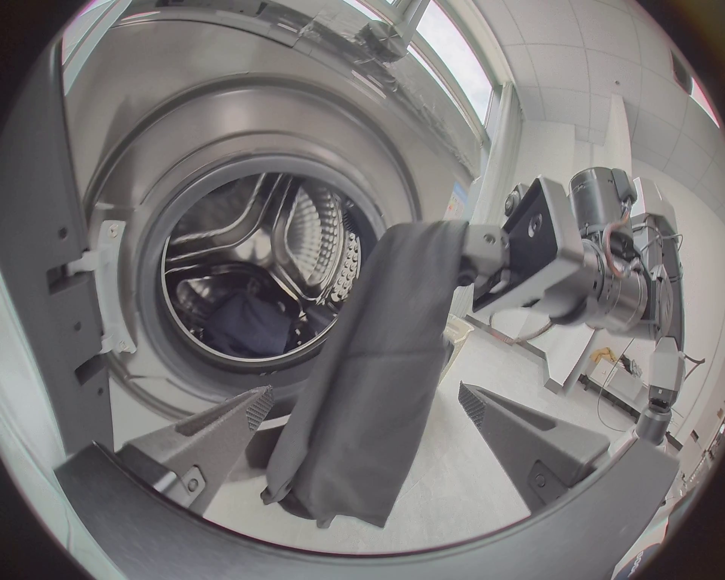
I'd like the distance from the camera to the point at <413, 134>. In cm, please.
approx. 20.8 centimeters
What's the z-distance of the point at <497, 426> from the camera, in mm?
approx. 61 millimeters
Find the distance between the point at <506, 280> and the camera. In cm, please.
approx. 9.8 centimeters
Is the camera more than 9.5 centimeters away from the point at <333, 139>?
yes
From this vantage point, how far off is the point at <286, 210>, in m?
approx. 0.426 meters
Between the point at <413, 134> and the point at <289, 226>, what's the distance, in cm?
approx. 34.8 centimeters
